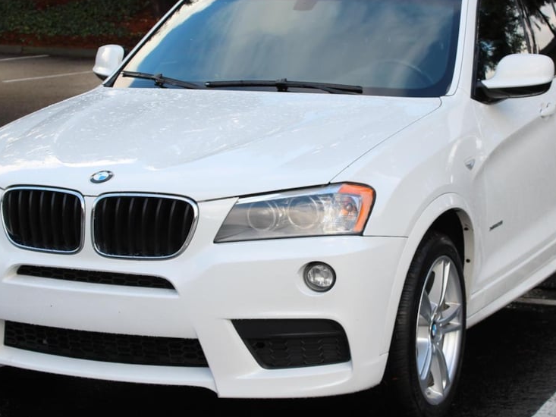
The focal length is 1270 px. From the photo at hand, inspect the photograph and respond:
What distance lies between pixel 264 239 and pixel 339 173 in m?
0.36

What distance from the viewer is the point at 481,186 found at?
515 centimetres

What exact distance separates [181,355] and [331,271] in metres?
0.60

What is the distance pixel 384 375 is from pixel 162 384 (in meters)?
0.80

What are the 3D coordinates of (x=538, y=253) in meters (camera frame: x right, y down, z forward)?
(1.21, 0.21, 5.88)

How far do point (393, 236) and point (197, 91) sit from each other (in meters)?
1.54

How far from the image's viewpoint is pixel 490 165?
5264mm

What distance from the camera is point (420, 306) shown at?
4656 millimetres

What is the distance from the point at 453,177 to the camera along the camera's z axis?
4.86 metres

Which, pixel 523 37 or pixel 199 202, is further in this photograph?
pixel 523 37

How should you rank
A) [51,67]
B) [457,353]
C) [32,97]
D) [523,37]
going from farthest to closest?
1. [51,67]
2. [32,97]
3. [523,37]
4. [457,353]

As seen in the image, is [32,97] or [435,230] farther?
[32,97]

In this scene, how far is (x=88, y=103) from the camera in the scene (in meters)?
5.59

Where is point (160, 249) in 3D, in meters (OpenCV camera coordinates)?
(-0.40, 0.14, 4.31)

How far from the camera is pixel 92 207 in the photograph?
4.40 meters

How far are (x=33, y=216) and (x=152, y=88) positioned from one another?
4.70 feet

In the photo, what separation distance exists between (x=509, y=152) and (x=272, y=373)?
1728 millimetres

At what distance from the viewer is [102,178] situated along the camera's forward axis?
4448mm

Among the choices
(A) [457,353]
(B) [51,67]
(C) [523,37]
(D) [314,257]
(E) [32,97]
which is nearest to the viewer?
(D) [314,257]

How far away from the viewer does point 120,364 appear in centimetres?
442

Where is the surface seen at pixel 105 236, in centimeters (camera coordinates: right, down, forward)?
(-59, 10, 438)

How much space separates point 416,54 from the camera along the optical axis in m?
5.55

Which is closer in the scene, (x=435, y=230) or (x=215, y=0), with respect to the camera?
(x=435, y=230)
